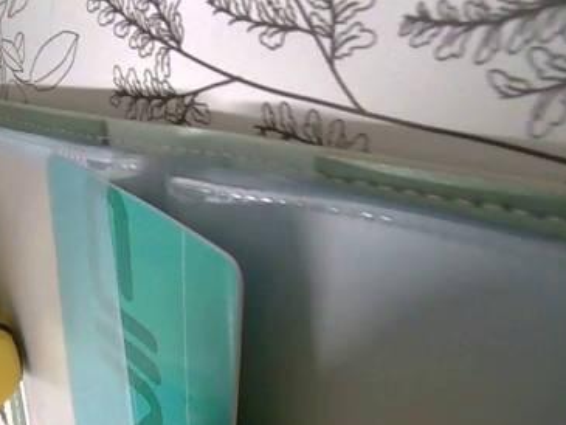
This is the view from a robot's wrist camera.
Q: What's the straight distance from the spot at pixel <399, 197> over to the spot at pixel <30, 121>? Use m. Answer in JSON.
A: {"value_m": 0.09}
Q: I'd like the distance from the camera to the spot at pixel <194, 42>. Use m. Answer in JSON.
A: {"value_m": 0.09}
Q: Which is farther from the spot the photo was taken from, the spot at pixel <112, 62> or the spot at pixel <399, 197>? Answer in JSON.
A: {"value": "spot at pixel <112, 62>"}
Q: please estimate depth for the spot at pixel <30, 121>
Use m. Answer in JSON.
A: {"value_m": 0.12}
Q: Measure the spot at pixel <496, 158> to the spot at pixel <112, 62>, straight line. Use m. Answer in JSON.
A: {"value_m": 0.07}
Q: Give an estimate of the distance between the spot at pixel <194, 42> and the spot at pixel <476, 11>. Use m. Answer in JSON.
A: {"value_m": 0.04}
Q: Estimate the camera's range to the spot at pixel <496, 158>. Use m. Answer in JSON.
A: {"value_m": 0.07}
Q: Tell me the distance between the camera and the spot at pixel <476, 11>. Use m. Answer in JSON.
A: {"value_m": 0.07}
